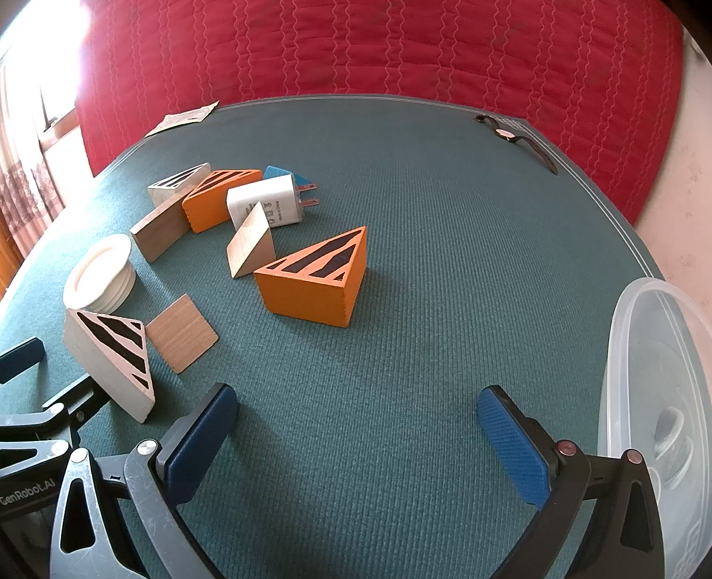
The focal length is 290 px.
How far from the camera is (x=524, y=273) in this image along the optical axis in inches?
6.31

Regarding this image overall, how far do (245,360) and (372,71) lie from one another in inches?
21.86

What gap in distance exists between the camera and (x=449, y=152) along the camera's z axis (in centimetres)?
27.5

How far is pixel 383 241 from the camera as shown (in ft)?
0.573

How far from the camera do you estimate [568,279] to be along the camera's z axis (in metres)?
0.158

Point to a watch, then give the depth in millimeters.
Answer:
(516, 138), 315 millimeters

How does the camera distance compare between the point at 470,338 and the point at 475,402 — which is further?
the point at 470,338

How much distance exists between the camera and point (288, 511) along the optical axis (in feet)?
0.264

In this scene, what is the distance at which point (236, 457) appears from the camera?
93 millimetres

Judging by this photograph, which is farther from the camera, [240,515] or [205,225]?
[205,225]

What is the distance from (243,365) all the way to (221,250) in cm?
8.6

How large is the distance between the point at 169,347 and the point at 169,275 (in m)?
0.064

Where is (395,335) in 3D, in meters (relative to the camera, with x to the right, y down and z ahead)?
(0.018, 0.021, 0.131)

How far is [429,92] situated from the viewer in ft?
1.476

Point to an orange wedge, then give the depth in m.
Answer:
[316, 285], 0.114 m

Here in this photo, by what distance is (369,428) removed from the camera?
10.4cm

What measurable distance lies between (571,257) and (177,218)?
0.294 meters

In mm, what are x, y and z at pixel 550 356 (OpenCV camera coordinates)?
(103, 34, 122)

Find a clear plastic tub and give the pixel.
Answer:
[652,359]

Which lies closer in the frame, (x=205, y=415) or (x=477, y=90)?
(x=205, y=415)
